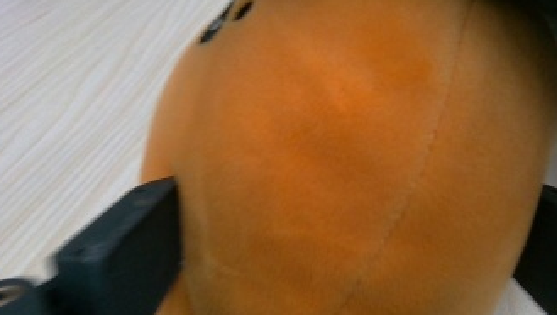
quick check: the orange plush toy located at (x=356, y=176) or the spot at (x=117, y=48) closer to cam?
The orange plush toy located at (x=356, y=176).

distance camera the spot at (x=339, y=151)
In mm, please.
About 62 millimeters.

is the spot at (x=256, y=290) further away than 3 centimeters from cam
Yes.

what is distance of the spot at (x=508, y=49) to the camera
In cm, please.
About 6.3 centimeters.

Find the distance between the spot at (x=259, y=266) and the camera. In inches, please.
About 2.7 inches.

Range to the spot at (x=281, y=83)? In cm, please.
About 6.6 centimeters.

